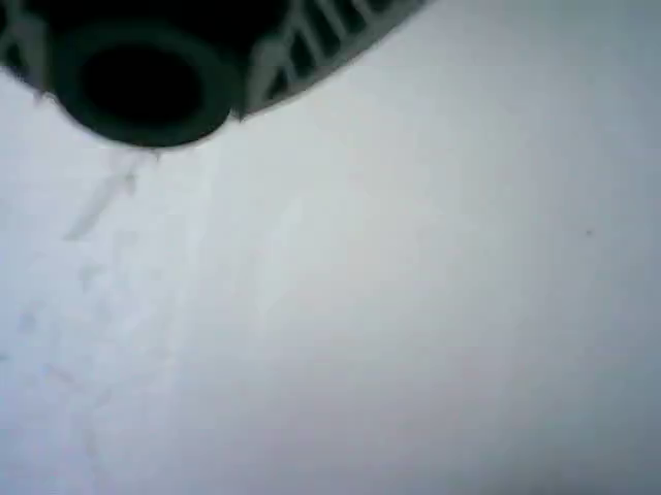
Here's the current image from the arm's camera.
**the depth at point <37, 285>?**
roughly 0.239 metres

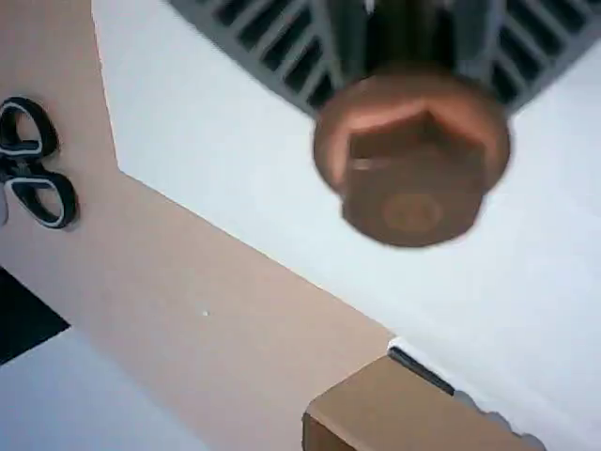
**the depth at point <59, 147>?**
roughly 0.208 metres

